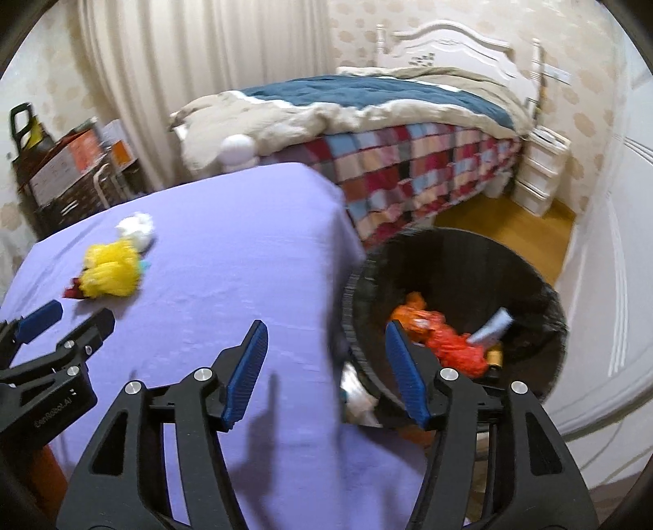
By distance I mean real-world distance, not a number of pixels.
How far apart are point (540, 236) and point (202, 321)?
1.664m

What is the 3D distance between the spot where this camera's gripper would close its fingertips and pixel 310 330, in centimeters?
2.3

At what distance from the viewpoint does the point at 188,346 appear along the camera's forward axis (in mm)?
143

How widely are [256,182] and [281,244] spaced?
13.7 centimetres

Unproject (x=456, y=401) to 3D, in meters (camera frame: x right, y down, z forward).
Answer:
(0.039, 0.042, 0.060)

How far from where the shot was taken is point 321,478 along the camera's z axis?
8.6 cm

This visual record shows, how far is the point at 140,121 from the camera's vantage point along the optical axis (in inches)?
47.74

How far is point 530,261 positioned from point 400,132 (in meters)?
0.994

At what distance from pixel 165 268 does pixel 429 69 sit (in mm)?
1992

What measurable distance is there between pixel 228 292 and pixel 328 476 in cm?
13.9

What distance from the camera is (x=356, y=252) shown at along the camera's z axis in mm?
322

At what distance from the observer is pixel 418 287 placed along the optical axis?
360 mm

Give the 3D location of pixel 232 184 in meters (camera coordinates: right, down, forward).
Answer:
(-0.127, -0.105, 0.308)

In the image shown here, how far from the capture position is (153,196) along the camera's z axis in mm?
331

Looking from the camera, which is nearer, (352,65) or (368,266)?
(368,266)

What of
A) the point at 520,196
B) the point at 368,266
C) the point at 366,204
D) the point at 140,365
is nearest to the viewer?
the point at 140,365

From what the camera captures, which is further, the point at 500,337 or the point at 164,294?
the point at 500,337

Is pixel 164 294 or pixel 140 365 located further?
pixel 164 294

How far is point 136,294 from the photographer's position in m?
0.182

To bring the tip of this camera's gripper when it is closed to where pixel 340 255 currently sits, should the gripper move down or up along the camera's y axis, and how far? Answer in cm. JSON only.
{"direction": "up", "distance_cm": 4.5}

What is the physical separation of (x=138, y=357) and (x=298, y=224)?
17.8cm

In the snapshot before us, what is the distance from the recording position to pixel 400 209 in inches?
27.91

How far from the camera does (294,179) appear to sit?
0.296 m

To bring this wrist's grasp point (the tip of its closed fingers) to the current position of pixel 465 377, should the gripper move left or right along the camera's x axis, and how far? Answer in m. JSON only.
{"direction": "right", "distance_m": 0.046}

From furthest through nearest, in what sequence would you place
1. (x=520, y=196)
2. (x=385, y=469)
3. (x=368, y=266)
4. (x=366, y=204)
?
1. (x=520, y=196)
2. (x=366, y=204)
3. (x=368, y=266)
4. (x=385, y=469)

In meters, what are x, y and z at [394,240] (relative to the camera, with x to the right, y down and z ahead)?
(0.084, -0.028, 0.309)

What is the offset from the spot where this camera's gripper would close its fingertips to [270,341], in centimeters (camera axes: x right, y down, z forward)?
(-3.5, 1.0, 1.5)
